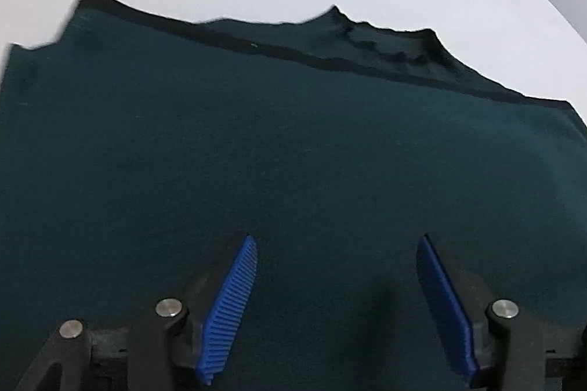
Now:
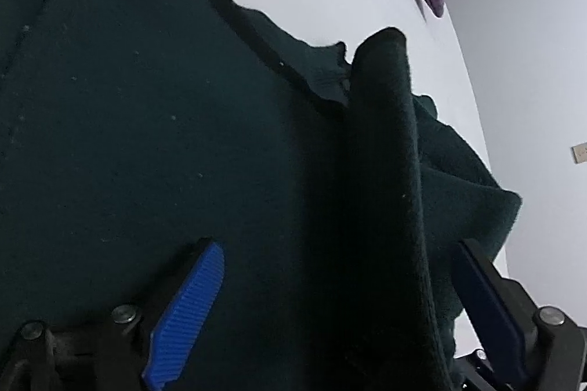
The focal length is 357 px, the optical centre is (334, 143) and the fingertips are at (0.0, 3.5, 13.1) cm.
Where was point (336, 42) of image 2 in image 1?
[329, 9]
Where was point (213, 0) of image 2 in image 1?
[169, 29]
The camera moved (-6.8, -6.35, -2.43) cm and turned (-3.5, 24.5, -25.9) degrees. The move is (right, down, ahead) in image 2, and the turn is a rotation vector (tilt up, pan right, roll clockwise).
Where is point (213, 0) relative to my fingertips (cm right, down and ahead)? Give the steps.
Same point in image 1: (169, 29)
Lens distortion: noticeable, but triangulation still works here
Without the rotation = (169, 29) rotated by (3.5, -24.5, 25.9) degrees = (29, -164)
Parallax in x = 29 - 213 = -184 px
Pixels from centre = 29 - 334 = -305 px
Depth = (focal length * move right - pixels from centre * move ahead) / parallax = (357 * (-6.8) - (-305) * (-2.43)) / (-184) = (-2427.6 - 741.15) / (-184) = -3168.75 / (-184) = 17.2 cm
Right of the camera ~ -6.5 cm
Down from the camera ~ -7.7 cm
Offset = (right, down, depth) - fingertips = (-6.5, -7.7, 17.2) - (0.0, 3.5, 13.1) = (-6.5, -11.2, 4.1) cm
Between the fingers? no
